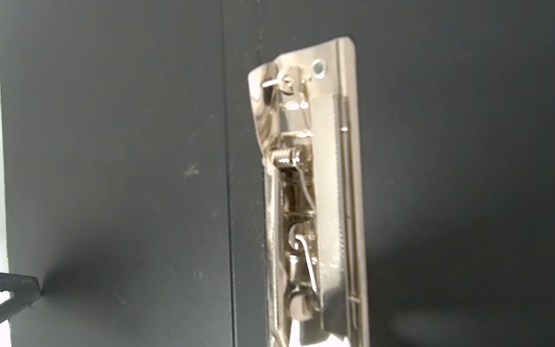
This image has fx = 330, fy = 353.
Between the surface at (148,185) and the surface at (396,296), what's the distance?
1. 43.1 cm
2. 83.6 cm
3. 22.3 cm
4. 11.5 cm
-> 4.
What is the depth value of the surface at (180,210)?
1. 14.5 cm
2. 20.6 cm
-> 1.
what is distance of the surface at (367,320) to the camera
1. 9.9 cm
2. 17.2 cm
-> 1.
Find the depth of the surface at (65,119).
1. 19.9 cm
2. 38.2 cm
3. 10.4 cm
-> 1.
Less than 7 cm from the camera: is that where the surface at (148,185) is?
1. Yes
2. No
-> 2.
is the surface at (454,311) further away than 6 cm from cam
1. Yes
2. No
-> 1.
